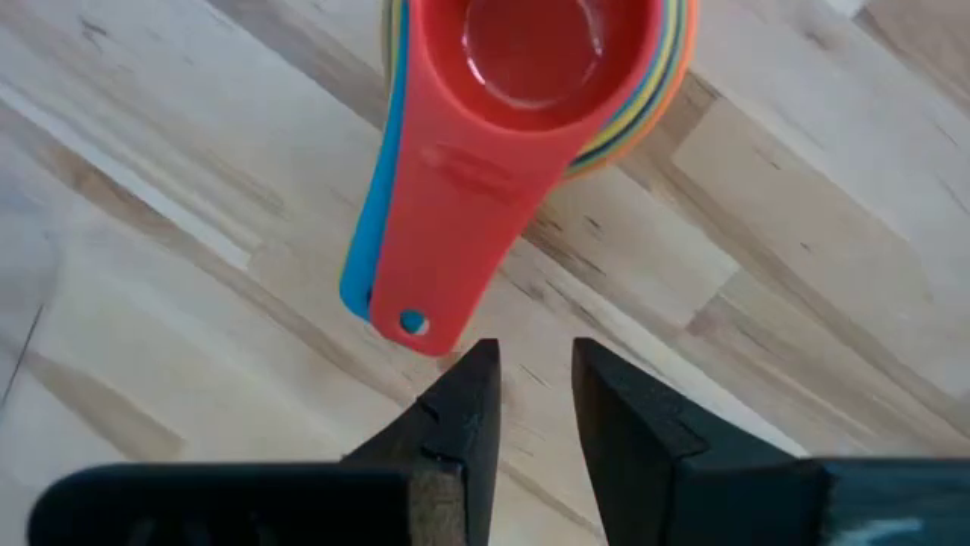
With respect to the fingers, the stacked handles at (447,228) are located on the left.
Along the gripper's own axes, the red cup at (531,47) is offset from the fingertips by 0.1 centimetres to the left, 6.6 centimetres up and 4.4 centimetres forward.
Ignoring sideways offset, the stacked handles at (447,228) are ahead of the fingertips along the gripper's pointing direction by 3.4 centimetres.
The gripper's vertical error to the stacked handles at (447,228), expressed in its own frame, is 2.1 centimetres up.
